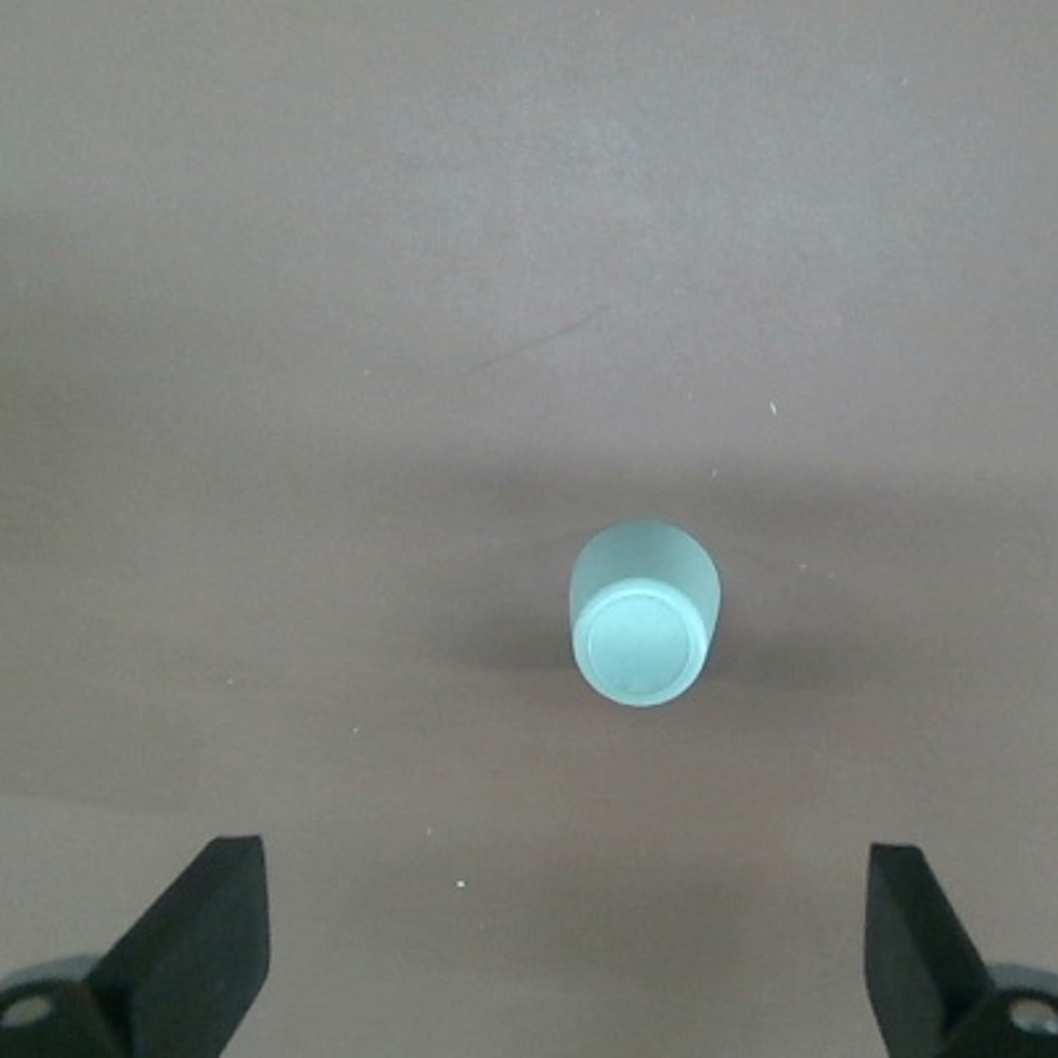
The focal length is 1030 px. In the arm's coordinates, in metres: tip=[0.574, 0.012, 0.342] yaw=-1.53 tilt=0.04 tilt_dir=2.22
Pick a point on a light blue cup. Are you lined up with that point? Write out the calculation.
Light blue cup: pixel (647, 587)
Where the gripper would land: (637, 525)
Offset right in the image ≈ 0.006 m
Offset up in the image ≈ -0.013 m
Image right, in the arm's axes = (cos(yaw), sin(yaw)) = (cos(-1.53), sin(-1.53)) = (0.041, -0.999)
Image up, in the arm's axes = (-sin(yaw), cos(yaw)) = (0.999, 0.041)
Move = offset right × image right + offset up × image up = 0.006 × (0.041, -0.999) + (-0.013) × (0.999, 0.041) = (-0.013, -0.007) m
Goal = tip + move = (0.574, 0.012) + (-0.013, -0.007) = (0.561, 0.005) m
Length of the move = √((-0.013)² + (-0.007)²) = 0.015 m
Lined up (within 0.02 m)? 0.015 < 0.02, so yes
